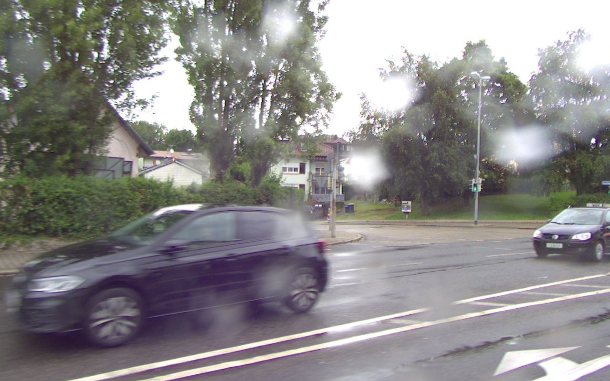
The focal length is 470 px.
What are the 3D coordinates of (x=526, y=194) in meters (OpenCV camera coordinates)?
(26.68, 0.46, 57.85)

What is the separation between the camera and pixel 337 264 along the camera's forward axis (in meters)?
6.84

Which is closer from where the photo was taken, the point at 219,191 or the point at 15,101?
the point at 15,101

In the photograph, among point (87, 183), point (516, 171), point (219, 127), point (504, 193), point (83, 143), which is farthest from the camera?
point (504, 193)

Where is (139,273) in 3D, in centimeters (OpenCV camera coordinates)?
(-178, 85, 493)

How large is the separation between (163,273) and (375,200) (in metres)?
58.4

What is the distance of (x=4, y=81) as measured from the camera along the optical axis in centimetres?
1059

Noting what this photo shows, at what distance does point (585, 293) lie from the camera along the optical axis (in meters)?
7.84

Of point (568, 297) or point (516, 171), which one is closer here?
point (568, 297)

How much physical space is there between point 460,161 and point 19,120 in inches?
1609

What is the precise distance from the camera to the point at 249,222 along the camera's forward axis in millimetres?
6311

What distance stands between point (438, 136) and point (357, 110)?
946 centimetres

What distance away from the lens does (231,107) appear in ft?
56.8

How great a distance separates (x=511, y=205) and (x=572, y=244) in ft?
135

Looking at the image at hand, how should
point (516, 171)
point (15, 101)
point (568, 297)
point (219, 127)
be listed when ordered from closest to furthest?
point (568, 297) → point (15, 101) → point (219, 127) → point (516, 171)

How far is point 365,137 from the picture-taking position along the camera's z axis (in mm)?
49438

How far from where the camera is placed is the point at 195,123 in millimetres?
17214

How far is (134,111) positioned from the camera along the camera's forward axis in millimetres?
14104

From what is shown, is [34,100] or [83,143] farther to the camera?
[83,143]

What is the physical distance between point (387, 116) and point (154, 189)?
4012 cm

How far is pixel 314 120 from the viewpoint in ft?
69.2

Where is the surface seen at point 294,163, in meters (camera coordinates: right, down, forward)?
(-1.41, -3.46, 62.13)

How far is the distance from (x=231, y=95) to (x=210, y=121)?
1.34 metres
